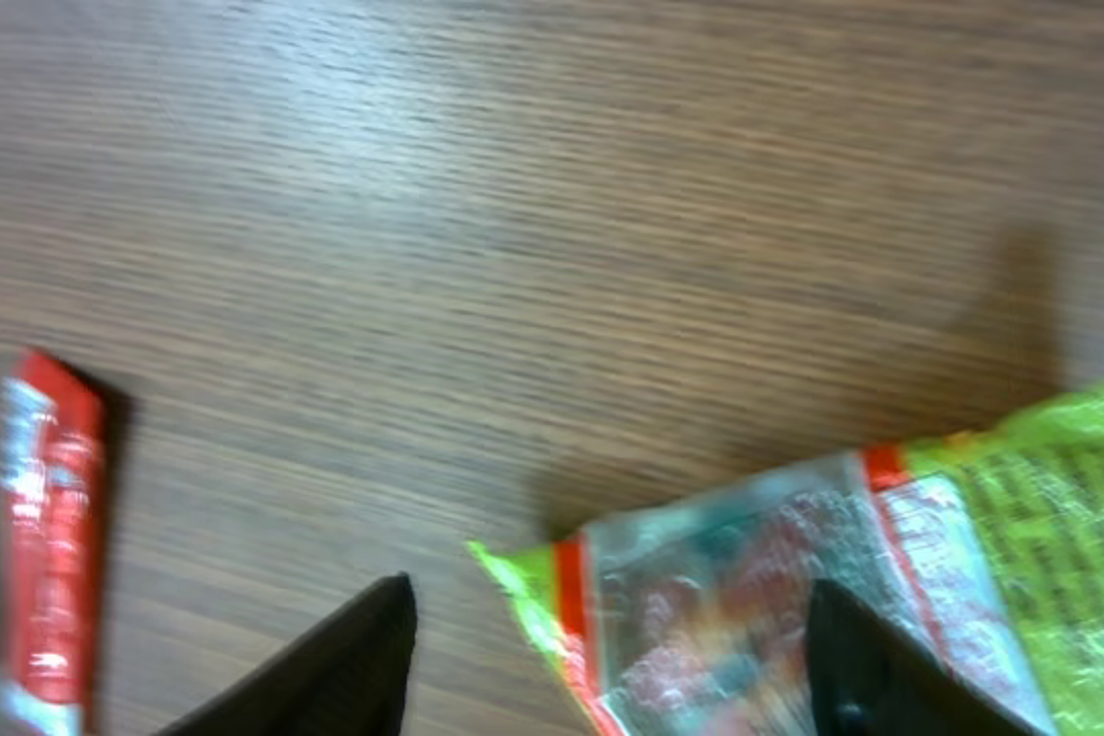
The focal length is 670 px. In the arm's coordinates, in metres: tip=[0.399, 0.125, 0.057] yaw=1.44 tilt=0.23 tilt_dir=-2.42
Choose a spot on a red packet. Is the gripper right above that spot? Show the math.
Red packet: at (50, 463)
Spot straight below the gripper: (660, 437)
Error right in the image ≈ -0.181 m
Error up in the image ≈ -0.023 m
Image right, in the arm's axes = (cos(yaw), sin(yaw)) = (cos(1.44), sin(1.44)) = (0.130, 0.991)
Image up, in the arm's axes = (-sin(yaw), cos(yaw)) = (-0.991, 0.130)
Move = error right × image right + error up × image up = -0.181 × (0.130, 0.991) + (-0.023) × (-0.991, 0.130) = (-0.001, -0.182) m
New position = tip + move = (0.399, 0.125) + (-0.001, -0.182) = (0.398, -0.057) m
Distance to move = √((-0.001)² + (-0.182)²) = 0.182 m
Lined up (within 0.02 m)? 0.182 ≥ 0.02, so no
